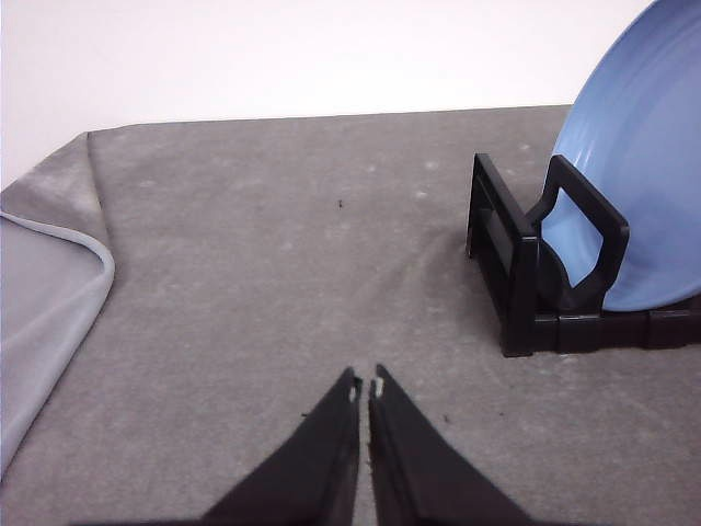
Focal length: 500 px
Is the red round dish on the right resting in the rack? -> Yes, but the dish is blue, not red.
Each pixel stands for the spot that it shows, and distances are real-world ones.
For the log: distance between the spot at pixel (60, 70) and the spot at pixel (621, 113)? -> Approximately 70 cm.
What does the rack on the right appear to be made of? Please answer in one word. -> Plastic
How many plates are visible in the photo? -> There is one plate.
